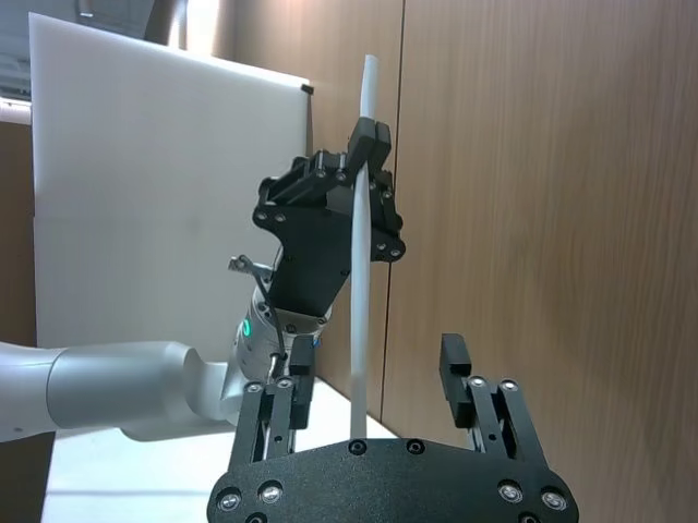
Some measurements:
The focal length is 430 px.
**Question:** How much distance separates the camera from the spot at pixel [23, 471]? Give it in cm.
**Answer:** 89.3 centimeters

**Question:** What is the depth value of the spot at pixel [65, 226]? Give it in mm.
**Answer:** 816 millimeters

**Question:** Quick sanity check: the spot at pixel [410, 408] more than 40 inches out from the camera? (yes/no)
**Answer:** No

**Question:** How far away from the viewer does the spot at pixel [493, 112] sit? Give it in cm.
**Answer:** 55.4 centimeters

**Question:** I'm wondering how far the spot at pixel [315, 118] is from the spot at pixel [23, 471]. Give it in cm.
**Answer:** 98.6 centimeters

